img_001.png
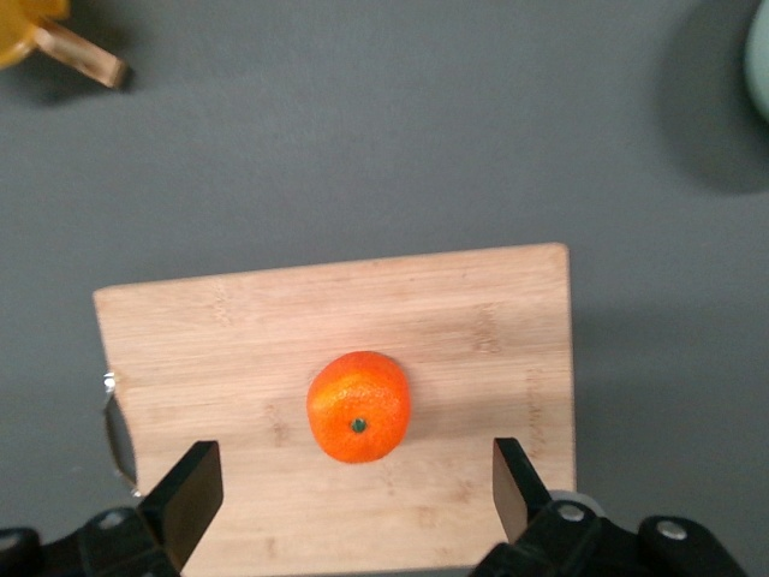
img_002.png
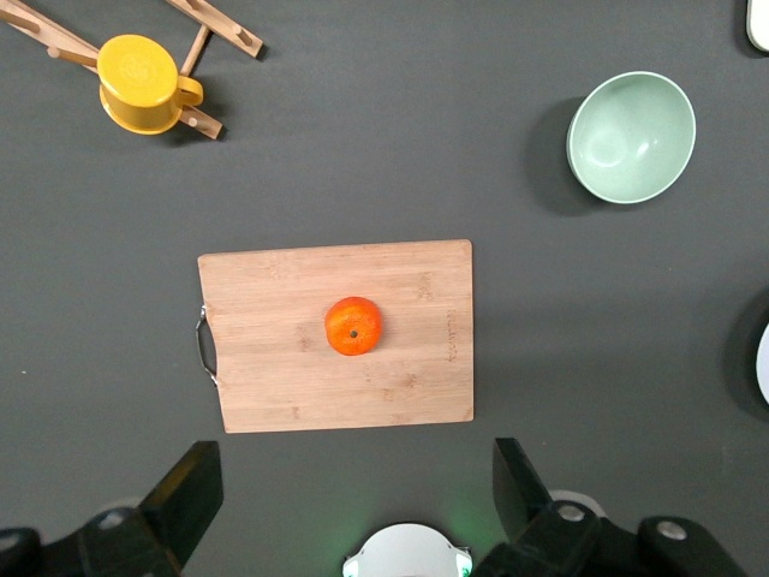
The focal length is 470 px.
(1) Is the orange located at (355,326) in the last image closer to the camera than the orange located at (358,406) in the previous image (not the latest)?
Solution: No
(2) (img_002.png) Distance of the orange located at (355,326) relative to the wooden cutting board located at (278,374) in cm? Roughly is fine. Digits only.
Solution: 14
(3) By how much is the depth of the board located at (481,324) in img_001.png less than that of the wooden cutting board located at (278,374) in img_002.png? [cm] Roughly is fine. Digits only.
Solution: 27
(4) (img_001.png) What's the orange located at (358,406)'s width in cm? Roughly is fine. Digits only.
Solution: 7
